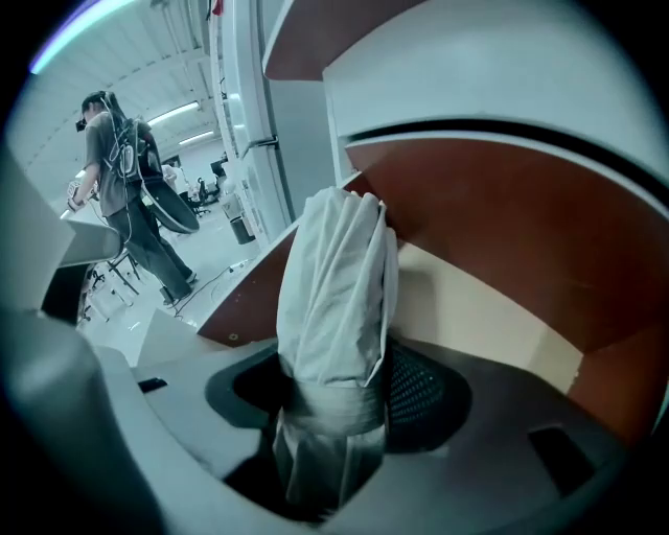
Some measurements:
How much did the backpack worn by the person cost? Can't tell from the photo.
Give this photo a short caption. Gripper holding a bundled white cloth
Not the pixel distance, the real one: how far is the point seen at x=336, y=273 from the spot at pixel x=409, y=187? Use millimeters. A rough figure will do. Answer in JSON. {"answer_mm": 107}
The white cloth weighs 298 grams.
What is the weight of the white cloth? 298 grams
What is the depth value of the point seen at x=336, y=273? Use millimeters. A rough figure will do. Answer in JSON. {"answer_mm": 85}
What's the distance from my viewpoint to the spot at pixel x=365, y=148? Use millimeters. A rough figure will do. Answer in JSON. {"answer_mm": 129}
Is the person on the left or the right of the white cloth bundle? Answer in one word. Left
